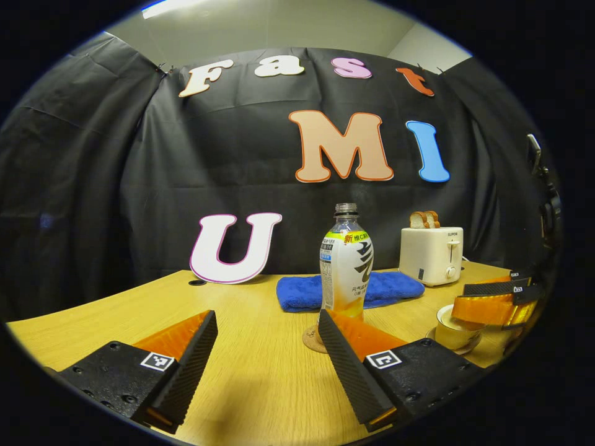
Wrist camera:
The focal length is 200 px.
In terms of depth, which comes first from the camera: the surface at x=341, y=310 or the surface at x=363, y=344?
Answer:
The surface at x=363, y=344.
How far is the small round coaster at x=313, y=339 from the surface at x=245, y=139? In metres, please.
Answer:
0.684 meters.
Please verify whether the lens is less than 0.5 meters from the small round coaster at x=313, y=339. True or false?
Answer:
True.
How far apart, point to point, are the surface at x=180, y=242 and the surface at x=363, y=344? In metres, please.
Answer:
0.679 meters.
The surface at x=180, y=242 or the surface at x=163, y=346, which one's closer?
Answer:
The surface at x=163, y=346.
